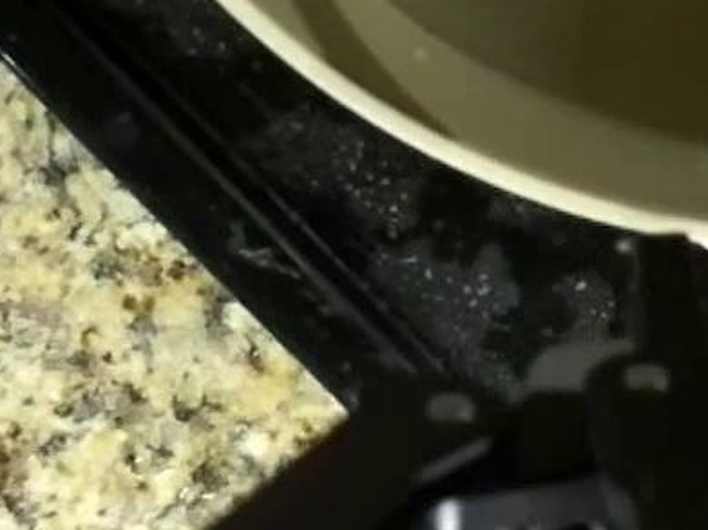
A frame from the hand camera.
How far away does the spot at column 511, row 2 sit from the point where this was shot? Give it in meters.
0.259 meters

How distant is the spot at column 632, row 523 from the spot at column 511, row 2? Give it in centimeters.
17.7 centimeters

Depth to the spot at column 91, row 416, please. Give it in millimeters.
383 millimeters

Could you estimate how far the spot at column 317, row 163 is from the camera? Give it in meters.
0.311 meters

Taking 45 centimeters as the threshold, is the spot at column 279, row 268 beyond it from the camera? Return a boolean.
false

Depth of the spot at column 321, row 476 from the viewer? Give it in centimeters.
11.9 centimeters

